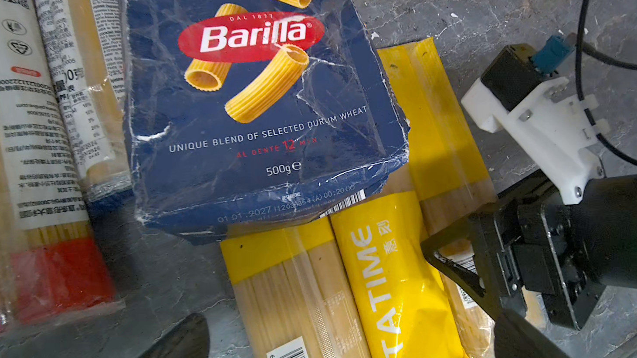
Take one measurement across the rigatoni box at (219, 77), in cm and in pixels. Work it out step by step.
True span: about 14.0 cm
Opposite edges: (128, 83), (381, 67)
Span in pixels = sqrt((381 - 128)^2 + (83 - 67)^2) = 254 px
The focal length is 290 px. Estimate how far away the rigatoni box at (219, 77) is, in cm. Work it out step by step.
Distance from the camera = focal length * true span / span in pixels = 290 * 14.0 / 254 = 16.0 cm
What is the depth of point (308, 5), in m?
0.199
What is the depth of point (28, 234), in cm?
15.8
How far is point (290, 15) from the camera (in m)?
0.194
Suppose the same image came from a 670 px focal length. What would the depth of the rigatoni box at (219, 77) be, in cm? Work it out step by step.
Distance from the camera = focal length * true span / span in pixels = 670 * 14.0 / 254 = 36.9 cm
